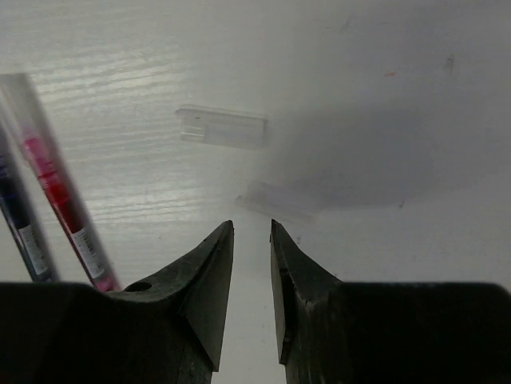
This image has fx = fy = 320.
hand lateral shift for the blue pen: 0.126 m left
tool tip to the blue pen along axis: 0.017 m
